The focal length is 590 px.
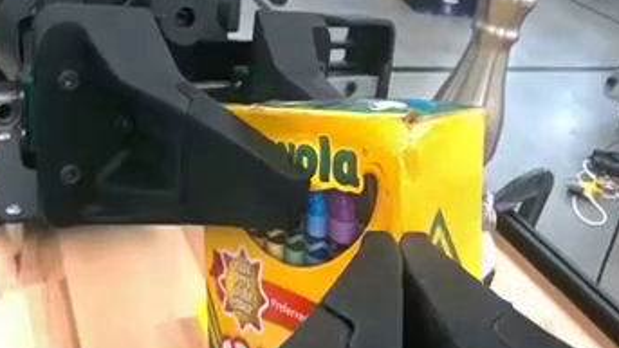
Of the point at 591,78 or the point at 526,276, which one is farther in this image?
the point at 591,78

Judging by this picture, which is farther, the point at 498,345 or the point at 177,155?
the point at 177,155

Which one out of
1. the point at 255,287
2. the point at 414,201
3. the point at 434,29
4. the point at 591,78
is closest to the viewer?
the point at 414,201

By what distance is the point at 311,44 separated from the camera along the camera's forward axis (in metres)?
0.186

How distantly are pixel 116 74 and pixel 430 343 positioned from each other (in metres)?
0.097

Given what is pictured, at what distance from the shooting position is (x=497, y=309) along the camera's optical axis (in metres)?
0.074

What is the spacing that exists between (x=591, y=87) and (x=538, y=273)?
3341 millimetres

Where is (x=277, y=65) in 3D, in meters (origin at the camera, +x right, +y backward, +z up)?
(-0.009, -0.174, 0.032)

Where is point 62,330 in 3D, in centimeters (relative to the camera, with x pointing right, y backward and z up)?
(-16.0, -39.3, -10.2)

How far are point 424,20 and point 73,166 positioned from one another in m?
4.289

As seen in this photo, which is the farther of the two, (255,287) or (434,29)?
(434,29)

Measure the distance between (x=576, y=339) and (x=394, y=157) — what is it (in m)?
0.432

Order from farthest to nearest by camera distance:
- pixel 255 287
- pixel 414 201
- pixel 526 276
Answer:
pixel 526 276 → pixel 255 287 → pixel 414 201

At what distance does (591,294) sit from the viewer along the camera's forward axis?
1.610 ft

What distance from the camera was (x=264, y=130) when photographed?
0.131 m

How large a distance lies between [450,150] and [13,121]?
0.117 meters

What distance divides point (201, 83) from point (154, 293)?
0.276 meters

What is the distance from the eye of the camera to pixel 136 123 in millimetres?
153

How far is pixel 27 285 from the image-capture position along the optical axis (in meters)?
0.420

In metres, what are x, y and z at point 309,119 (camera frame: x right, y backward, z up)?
(0.000, -0.123, 0.011)

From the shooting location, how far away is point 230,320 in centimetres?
14.4

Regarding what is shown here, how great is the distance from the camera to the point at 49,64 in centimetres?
14.3

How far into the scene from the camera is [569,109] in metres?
3.115
